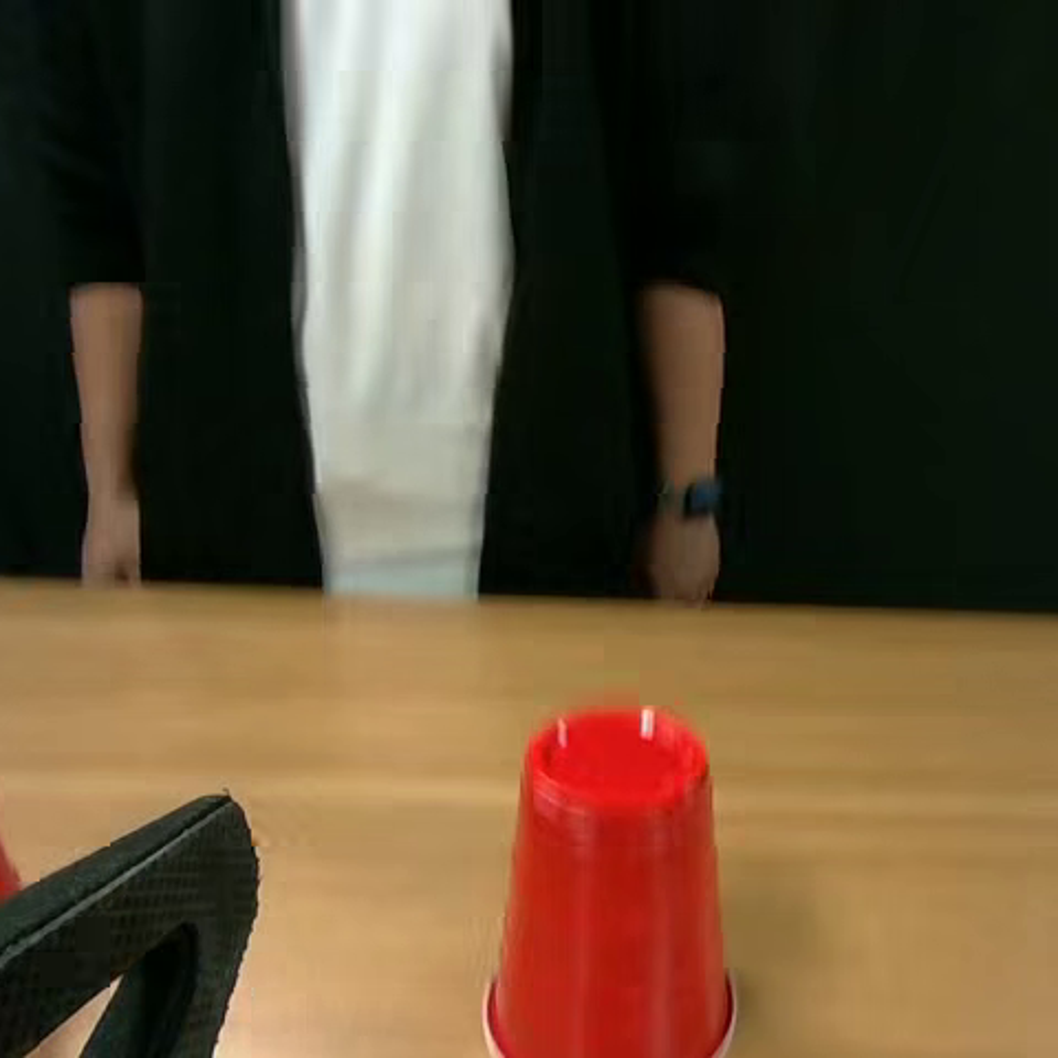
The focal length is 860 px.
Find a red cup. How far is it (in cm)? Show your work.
Pixel: (613, 935)
Edge pixels: (512, 883), (717, 883)
Span in the image = 717 − 512 = 205 px
Actual span ≈ 7.0 cm
Distance from the camera = focal length × actual span / span in the image = 860 × 7.0 / 205 = 29.4 cm
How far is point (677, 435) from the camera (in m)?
0.736
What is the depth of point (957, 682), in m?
0.582
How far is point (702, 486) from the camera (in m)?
0.748
